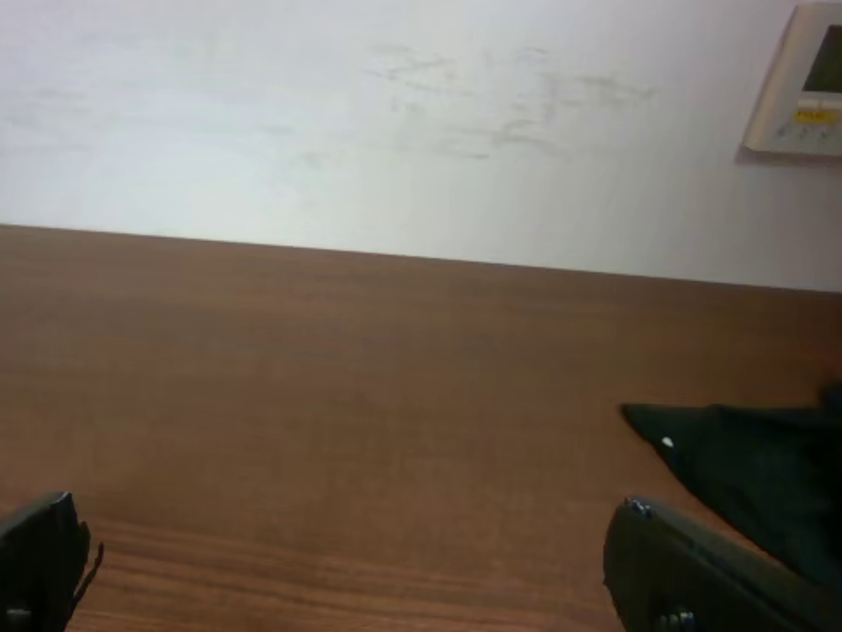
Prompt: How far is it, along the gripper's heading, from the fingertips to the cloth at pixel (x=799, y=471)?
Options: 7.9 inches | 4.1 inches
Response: 7.9 inches

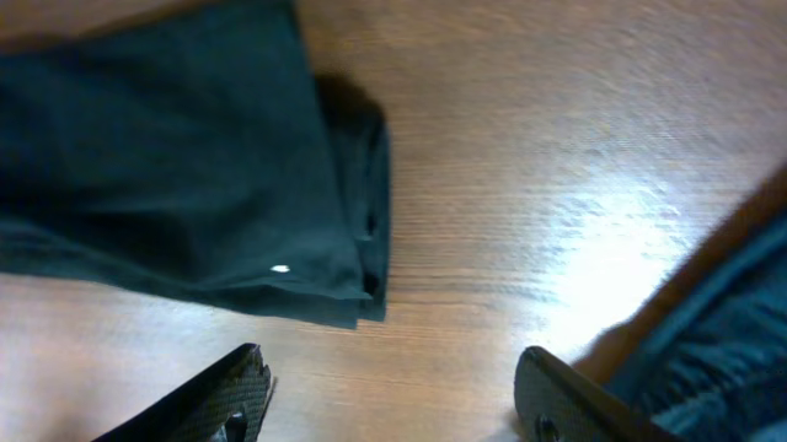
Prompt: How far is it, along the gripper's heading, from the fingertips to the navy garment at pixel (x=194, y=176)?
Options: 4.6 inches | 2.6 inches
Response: 4.6 inches

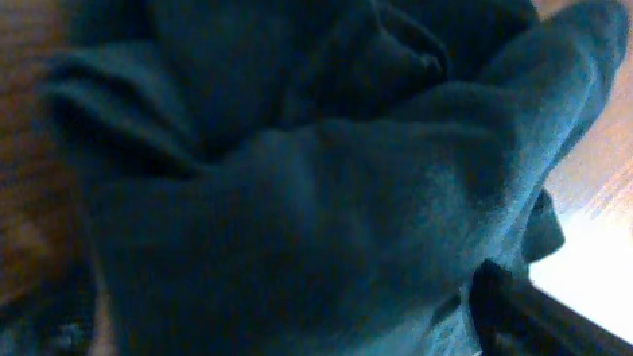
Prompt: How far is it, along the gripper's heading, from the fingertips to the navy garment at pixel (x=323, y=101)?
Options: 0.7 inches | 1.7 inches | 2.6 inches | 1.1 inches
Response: 1.7 inches

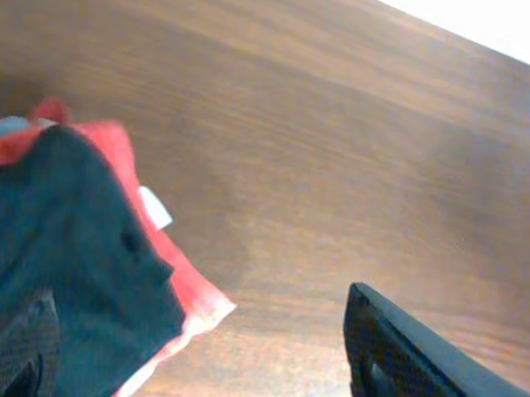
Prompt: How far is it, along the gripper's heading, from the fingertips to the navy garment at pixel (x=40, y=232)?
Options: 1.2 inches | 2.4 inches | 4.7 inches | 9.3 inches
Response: 4.7 inches

